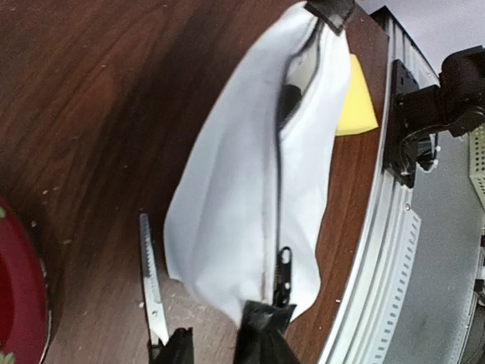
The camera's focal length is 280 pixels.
- Would the fingers be to the right of the red flowered plate seen at (0, 317) in this picture?
- Yes.
- which direction does the red flowered plate seen at (0, 317) need to be dragged to reach the white pouch seen at (249, 199), right or left?
- Right.
- I need the image direction: is the red flowered plate seen at (0, 317) up or down from the white pouch seen at (249, 199) in this shot?
- Down.
